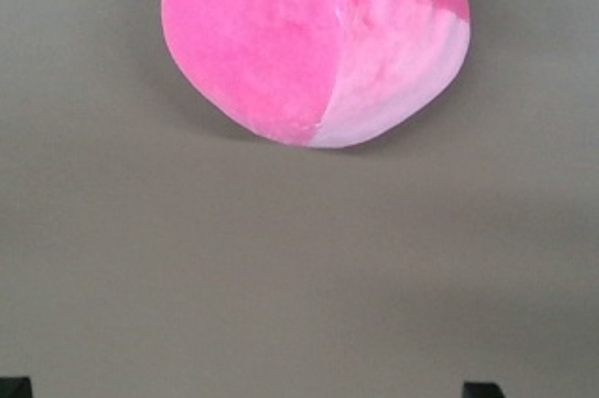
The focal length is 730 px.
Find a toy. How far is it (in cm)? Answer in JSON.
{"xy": [318, 6], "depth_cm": 36.7}
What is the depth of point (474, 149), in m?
0.523
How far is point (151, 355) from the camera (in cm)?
55.2
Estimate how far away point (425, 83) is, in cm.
41.9
